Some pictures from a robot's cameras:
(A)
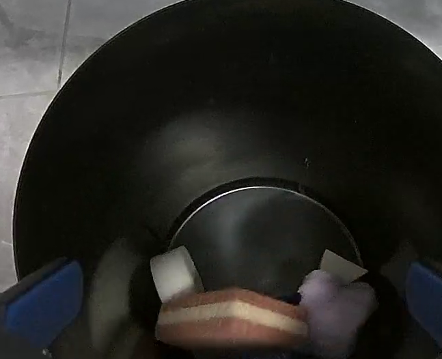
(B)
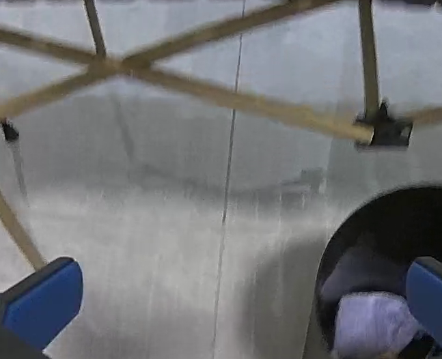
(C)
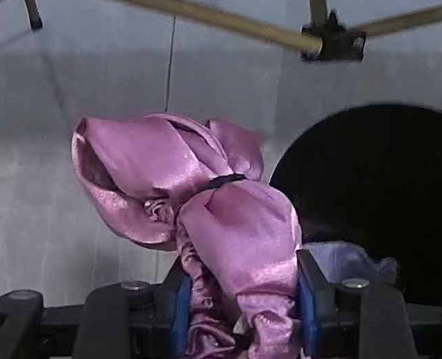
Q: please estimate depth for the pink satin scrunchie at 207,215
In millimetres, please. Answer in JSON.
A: {"answer_mm": 135}
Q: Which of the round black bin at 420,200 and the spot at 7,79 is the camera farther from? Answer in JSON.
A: {"answer": "spot at 7,79"}
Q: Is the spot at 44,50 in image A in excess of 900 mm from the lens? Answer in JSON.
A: {"answer": false}
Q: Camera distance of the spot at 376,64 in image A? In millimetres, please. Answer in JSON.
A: {"answer_mm": 241}
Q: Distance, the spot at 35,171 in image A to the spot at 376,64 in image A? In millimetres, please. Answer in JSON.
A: {"answer_mm": 171}
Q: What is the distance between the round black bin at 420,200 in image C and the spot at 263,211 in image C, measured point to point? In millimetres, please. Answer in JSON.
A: {"answer_mm": 355}
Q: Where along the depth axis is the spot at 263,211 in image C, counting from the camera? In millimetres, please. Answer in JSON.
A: {"answer_mm": 135}
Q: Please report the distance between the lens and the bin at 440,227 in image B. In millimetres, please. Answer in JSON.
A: {"answer_mm": 456}
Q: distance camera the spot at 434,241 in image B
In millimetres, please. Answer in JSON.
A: {"answer_mm": 475}
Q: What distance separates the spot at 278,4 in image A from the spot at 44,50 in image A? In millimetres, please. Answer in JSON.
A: {"answer_mm": 400}
